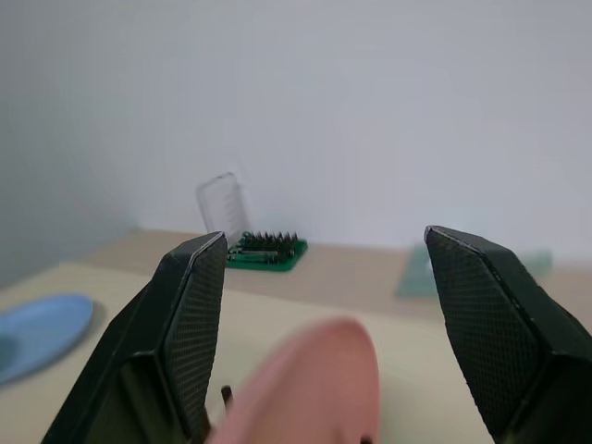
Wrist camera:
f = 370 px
From the viewpoint of this photo, the point at (502,400) is 0.066 m away.
Along the camera's viewing axis, the point at (171,413) is 0.062 m out.
The depth at the point at (101,265) is 0.778 m.
